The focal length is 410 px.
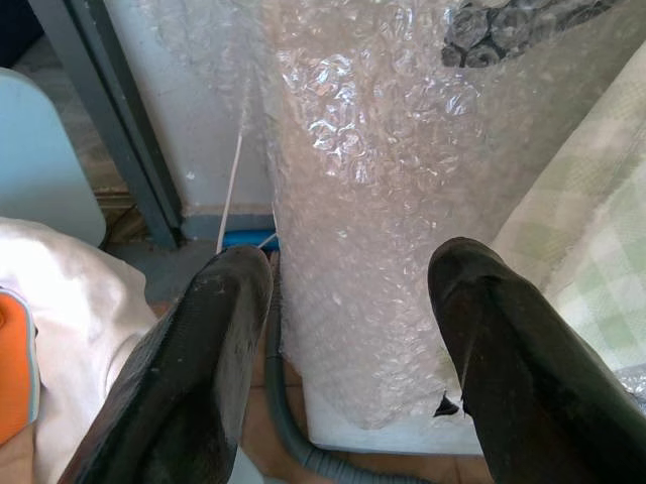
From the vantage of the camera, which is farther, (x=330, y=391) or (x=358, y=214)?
(x=330, y=391)

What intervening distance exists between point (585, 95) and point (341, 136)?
82 mm

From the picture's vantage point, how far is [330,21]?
12.9 cm

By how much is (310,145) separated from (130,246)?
915mm

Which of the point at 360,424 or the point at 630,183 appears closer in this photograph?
the point at 630,183

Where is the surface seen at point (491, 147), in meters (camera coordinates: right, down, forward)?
(0.059, -0.033, 0.144)

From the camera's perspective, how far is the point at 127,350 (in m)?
0.222

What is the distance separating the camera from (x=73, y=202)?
38.6 centimetres

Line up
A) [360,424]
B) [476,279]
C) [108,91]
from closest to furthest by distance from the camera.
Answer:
1. [476,279]
2. [360,424]
3. [108,91]

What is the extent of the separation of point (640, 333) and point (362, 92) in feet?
0.480

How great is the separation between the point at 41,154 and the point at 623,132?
40.6cm

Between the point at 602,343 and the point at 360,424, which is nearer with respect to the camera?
the point at 602,343

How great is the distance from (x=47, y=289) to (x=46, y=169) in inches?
6.26

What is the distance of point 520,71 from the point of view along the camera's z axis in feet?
0.416

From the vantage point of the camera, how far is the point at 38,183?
359 mm

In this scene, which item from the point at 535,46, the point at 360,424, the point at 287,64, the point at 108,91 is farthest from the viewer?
the point at 108,91

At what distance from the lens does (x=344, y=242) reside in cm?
19.3

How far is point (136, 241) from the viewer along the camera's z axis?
3.163 feet

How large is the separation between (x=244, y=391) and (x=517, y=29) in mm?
125

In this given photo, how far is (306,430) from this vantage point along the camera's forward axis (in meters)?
0.736

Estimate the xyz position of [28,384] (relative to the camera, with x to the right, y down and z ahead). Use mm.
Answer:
(-181, 88, 248)

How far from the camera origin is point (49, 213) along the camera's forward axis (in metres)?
0.376

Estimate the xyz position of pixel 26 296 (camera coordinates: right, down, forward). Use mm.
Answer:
(-195, 37, 265)
